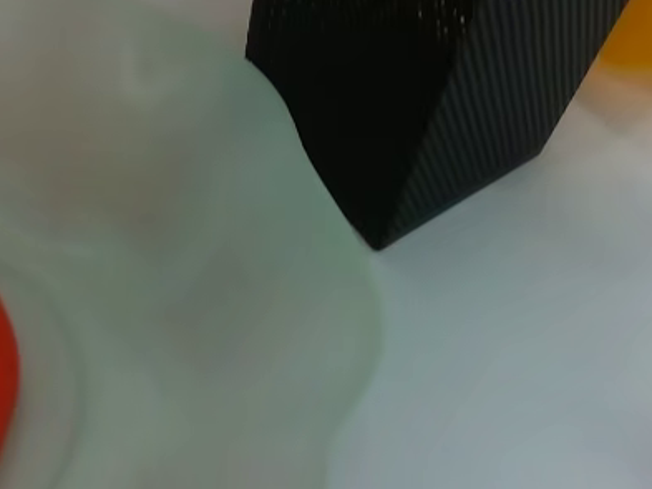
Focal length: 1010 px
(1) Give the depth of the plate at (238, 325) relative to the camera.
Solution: 9.9 inches
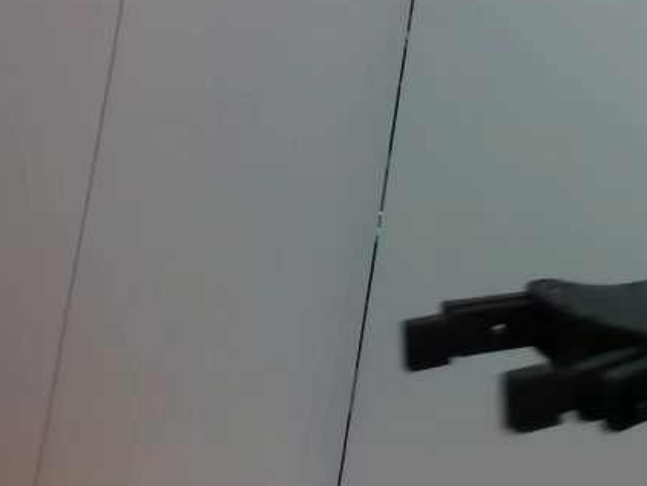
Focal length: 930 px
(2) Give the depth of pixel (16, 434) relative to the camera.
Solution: 22.7 inches
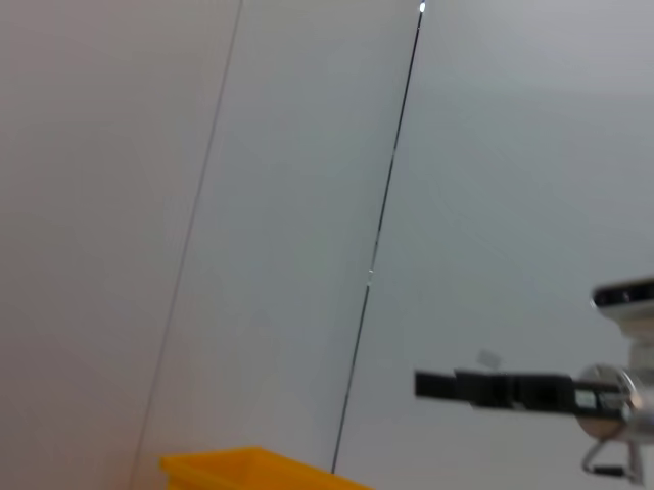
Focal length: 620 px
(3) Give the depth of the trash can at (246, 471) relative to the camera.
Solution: 25.2 inches
